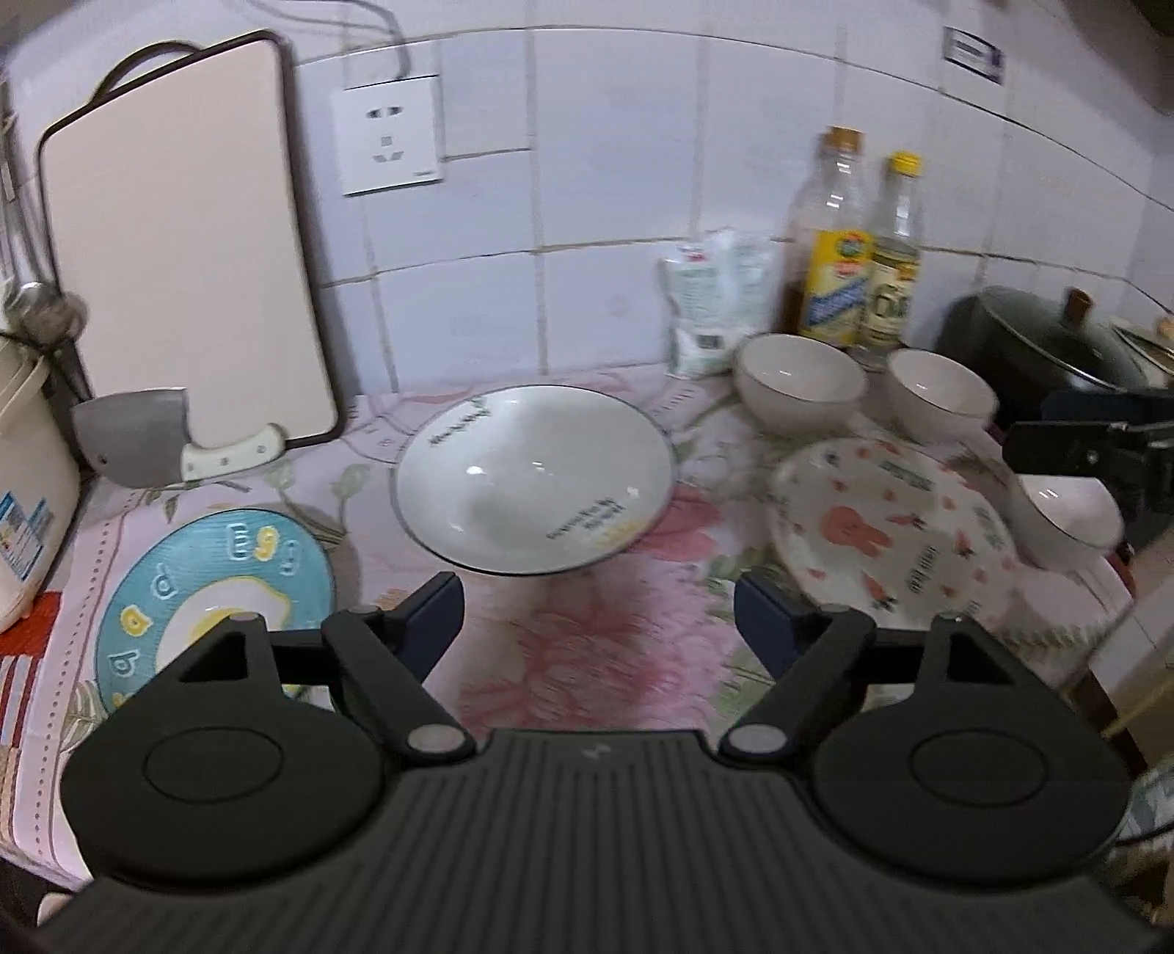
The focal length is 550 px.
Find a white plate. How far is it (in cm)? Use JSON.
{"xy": [540, 478], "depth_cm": 40.9}
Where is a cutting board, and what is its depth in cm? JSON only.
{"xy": [165, 180], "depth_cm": 30.4}
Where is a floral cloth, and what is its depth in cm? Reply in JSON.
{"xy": [633, 641], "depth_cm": 31.3}
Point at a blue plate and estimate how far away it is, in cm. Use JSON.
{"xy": [234, 561], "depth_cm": 33.9}
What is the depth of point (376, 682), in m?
0.073
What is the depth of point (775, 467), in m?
0.436
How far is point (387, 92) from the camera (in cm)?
34.4
